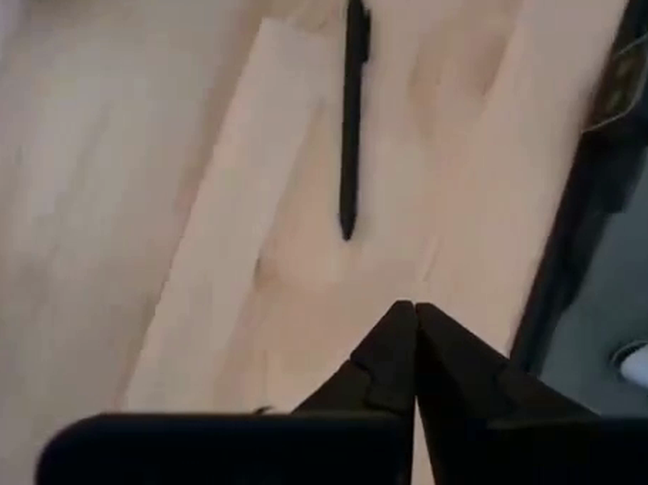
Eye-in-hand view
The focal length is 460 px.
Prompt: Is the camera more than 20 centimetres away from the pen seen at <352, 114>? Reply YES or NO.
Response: YES

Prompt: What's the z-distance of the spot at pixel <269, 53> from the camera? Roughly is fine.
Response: approx. 27 centimetres

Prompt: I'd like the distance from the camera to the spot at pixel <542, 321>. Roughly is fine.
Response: approx. 25 centimetres

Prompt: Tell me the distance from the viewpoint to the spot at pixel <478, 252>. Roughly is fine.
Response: approx. 26 centimetres

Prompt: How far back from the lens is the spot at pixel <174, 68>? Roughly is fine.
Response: approx. 28 centimetres

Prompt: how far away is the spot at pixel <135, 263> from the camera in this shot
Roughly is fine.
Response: approx. 28 centimetres

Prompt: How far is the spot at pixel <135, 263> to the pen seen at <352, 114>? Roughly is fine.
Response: approx. 15 centimetres

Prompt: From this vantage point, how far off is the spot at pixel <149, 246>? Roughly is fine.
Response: approx. 28 centimetres

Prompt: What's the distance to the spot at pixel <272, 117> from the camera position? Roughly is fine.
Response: approx. 27 centimetres

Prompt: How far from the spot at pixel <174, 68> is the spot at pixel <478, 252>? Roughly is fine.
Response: approx. 21 centimetres

